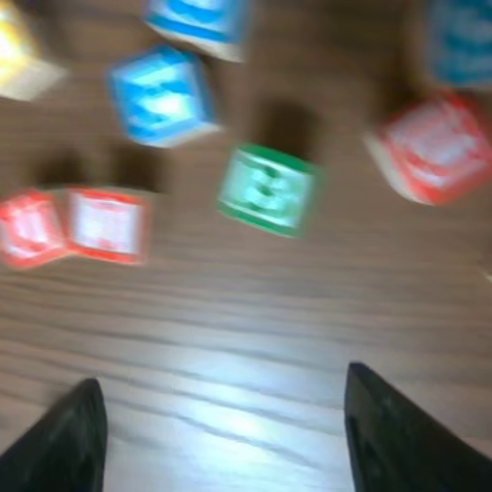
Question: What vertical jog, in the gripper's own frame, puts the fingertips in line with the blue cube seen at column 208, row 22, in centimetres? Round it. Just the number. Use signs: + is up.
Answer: 8

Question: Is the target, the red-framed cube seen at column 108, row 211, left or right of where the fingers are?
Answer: left

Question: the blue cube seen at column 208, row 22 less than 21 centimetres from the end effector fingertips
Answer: yes

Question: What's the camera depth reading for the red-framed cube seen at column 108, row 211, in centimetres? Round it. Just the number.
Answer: 19

